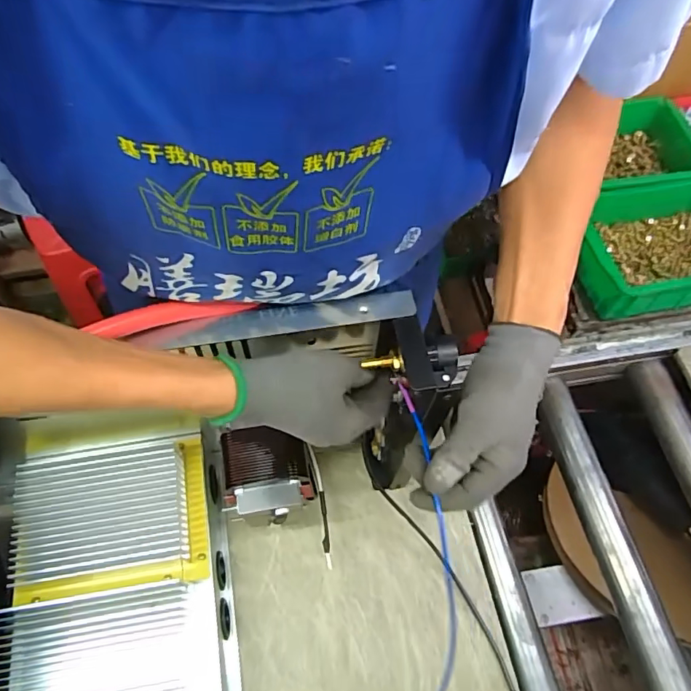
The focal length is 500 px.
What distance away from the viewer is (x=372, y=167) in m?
0.262

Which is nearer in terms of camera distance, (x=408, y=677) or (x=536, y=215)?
(x=536, y=215)

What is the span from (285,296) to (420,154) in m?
0.132

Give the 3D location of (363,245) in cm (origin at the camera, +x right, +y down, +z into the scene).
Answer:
(1.0, -5.9, 31.8)

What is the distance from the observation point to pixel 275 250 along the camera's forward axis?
0.294 m

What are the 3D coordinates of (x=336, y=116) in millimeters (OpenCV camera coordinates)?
(-5, -94, 223)

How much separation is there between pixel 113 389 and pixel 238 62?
201 mm

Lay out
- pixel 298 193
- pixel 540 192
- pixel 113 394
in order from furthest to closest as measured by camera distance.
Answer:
pixel 540 192, pixel 113 394, pixel 298 193

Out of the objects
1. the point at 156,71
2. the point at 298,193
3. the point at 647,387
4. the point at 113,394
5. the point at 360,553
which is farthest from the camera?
the point at 647,387

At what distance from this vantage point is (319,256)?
30.8cm

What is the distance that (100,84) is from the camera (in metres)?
0.202

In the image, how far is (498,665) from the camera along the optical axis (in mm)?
509

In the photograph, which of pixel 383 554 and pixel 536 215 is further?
pixel 383 554

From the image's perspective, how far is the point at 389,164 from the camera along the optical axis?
265 millimetres

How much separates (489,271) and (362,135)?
1.040 metres

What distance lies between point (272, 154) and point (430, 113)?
0.252ft

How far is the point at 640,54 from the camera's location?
31.2 centimetres

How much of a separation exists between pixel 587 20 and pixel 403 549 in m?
0.504

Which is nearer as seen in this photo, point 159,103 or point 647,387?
point 159,103

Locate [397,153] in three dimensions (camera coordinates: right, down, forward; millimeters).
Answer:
(24, -92, 260)

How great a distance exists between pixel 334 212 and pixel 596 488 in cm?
55.3

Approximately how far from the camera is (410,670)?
0.499 meters

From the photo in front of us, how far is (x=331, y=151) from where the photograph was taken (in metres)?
0.239
